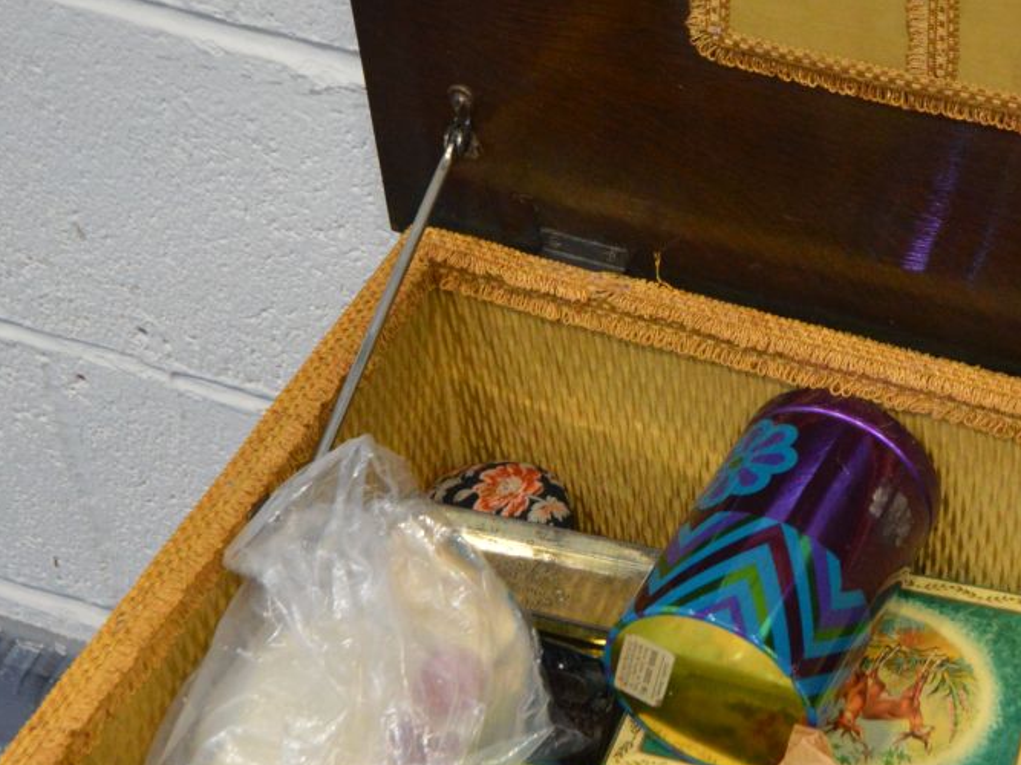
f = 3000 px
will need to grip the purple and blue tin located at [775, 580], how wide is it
Somewhere near 0.075 m.
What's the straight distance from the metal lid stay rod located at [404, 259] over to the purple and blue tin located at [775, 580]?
0.195 m
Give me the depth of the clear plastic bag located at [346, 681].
Close to 1.025 m.
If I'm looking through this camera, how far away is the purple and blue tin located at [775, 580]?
It's about 1.050 m away.
